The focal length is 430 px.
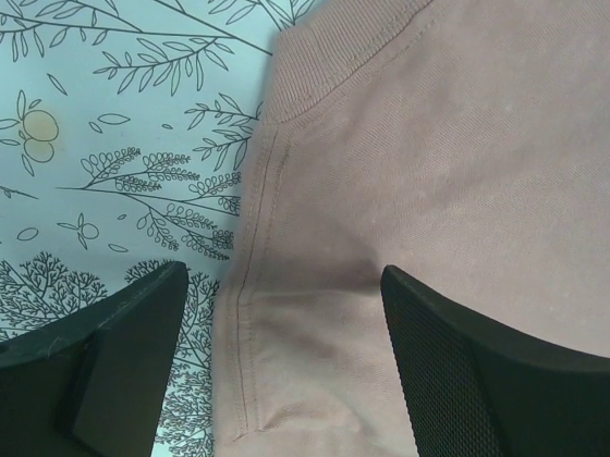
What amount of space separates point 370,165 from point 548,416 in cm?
10.3

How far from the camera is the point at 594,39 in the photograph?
145 mm

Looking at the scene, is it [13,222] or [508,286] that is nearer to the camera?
[13,222]

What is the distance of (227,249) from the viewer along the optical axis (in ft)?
0.500

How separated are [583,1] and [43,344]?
17.8 cm

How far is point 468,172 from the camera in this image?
0.156m

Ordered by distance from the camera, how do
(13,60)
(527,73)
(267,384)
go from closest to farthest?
(13,60) < (527,73) < (267,384)

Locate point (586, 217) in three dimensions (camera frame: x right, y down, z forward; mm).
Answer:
(112, -5, 173)

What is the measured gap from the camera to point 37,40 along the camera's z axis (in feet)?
0.383

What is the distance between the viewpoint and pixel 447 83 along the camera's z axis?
14.2cm

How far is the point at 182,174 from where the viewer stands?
13.9 centimetres

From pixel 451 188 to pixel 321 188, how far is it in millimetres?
48

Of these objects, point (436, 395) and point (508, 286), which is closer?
point (436, 395)

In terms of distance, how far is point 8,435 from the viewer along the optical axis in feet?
0.188

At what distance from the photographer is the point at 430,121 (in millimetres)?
147

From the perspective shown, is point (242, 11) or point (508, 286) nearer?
point (242, 11)

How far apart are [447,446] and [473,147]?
0.102m

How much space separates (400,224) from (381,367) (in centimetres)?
6.3

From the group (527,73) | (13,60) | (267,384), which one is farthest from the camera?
(267,384)

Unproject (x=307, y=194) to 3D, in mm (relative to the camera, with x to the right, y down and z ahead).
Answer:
(1, -12, 149)

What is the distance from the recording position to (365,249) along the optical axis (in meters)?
0.160

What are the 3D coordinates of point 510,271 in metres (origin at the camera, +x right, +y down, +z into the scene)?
(0.084, 0.017, 0.178)
